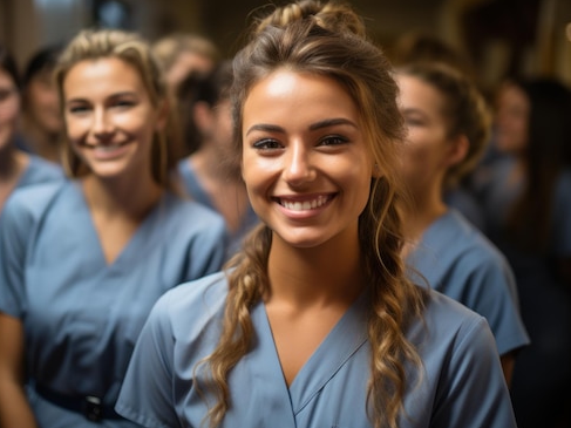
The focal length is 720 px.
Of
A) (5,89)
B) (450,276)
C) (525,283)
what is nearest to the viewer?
(450,276)

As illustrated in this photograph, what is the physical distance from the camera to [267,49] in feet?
3.44

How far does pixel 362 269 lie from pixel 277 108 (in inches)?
11.9

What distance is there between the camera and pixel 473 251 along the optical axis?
4.78ft

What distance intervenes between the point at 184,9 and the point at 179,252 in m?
4.99

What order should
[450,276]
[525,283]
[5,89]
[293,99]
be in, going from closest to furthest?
[293,99], [450,276], [5,89], [525,283]

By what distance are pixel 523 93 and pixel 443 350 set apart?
215 centimetres

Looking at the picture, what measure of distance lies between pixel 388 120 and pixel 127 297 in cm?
68

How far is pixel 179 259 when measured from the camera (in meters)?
1.50

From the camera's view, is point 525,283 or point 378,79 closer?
point 378,79

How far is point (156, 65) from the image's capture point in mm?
1638

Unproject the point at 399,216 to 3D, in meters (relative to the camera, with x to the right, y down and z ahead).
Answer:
(0.18, 0.00, 1.17)

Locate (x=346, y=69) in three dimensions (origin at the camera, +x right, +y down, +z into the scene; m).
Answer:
(0.08, -0.20, 1.01)

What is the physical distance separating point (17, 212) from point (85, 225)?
155 millimetres

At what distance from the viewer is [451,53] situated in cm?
226

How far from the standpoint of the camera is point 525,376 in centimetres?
213

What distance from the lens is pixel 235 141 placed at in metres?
1.16

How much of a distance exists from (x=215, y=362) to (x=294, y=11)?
55cm

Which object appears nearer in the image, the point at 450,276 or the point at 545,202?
the point at 450,276

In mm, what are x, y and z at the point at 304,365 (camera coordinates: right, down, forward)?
(28, 224, 1079)

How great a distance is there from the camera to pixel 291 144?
3.28 ft

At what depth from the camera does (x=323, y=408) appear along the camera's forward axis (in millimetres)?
1038

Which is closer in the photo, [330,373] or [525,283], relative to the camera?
[330,373]
